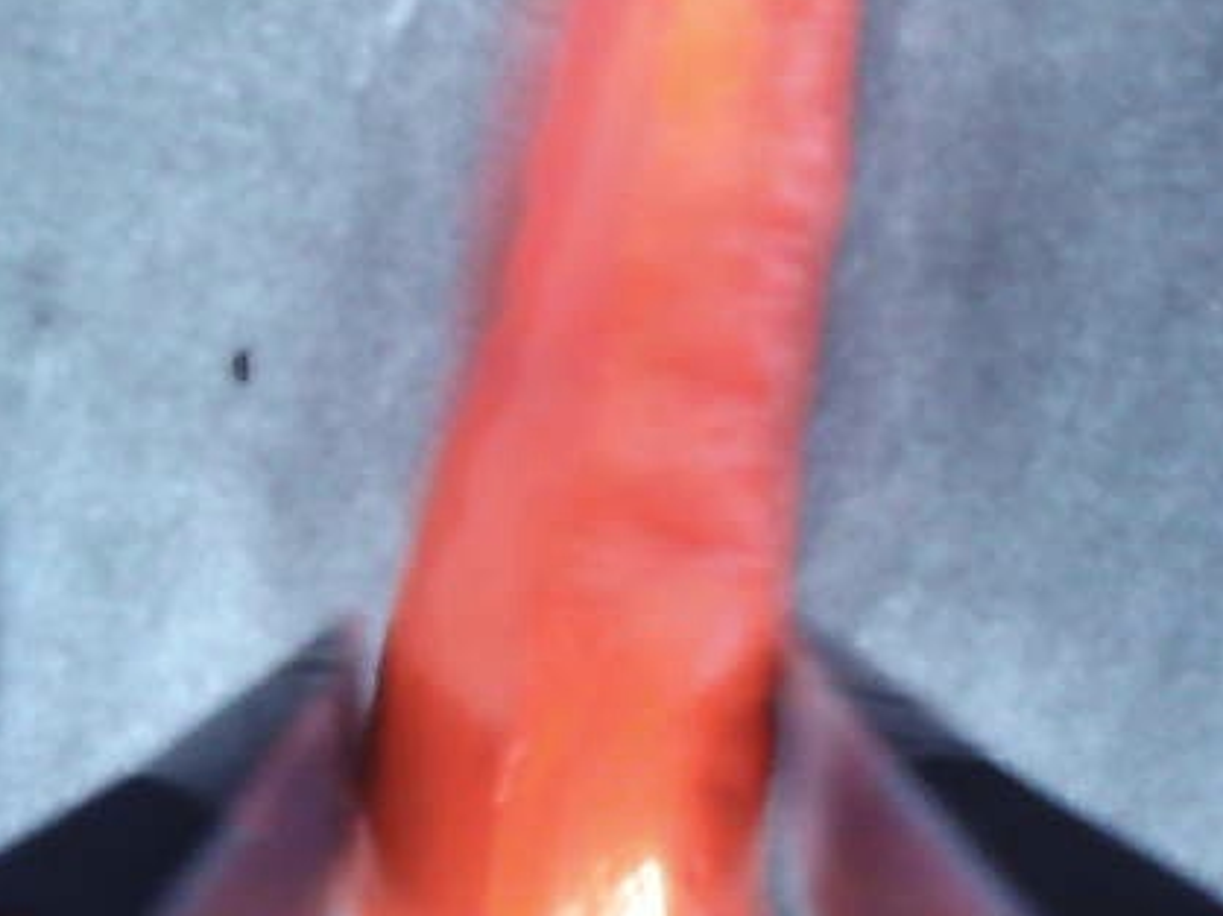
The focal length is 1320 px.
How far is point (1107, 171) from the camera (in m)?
0.139
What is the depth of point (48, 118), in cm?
15.1
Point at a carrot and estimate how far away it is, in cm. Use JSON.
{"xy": [639, 437], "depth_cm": 11.6}
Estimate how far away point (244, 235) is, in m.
0.150
